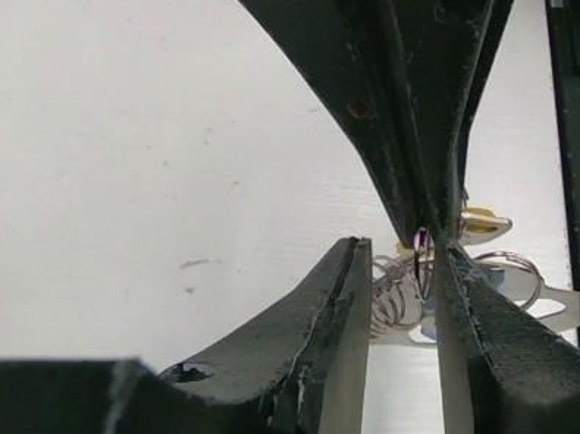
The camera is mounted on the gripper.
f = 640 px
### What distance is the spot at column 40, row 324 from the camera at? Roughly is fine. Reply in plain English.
Estimated at 40 cm.

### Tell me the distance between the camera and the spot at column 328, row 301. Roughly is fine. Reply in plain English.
The camera is 10 cm from the spot at column 328, row 301.

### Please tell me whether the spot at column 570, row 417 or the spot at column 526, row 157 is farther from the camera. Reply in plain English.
The spot at column 526, row 157, I'd say.

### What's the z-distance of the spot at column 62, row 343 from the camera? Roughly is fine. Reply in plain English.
The camera is 39 cm from the spot at column 62, row 343.

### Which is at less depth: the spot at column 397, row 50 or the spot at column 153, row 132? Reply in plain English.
Closer: the spot at column 397, row 50

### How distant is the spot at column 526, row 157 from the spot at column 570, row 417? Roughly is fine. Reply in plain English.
40 cm or so.

